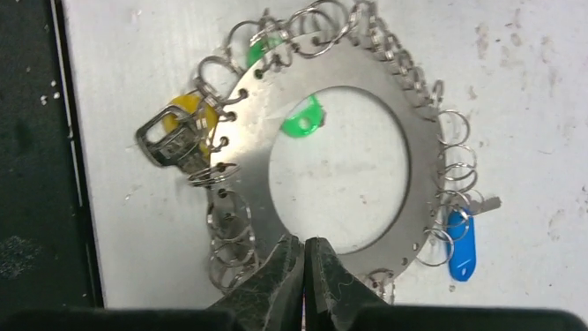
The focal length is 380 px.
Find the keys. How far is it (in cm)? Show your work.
Position in the image: (462, 257)
Endpoints: (449, 272), (478, 200)
Size in the image = sqrt((478 - 449)^2 + (272 - 200)^2) = 78 px
Real size: about 5.0 cm
Depth = focal length * real size / size in the image = 380 * 5.0 / 78 = 24.4 cm
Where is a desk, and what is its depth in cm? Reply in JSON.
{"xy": [575, 116], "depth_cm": 29.0}
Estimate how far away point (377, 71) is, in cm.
20.5
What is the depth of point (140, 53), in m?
0.155
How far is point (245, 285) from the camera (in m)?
0.093
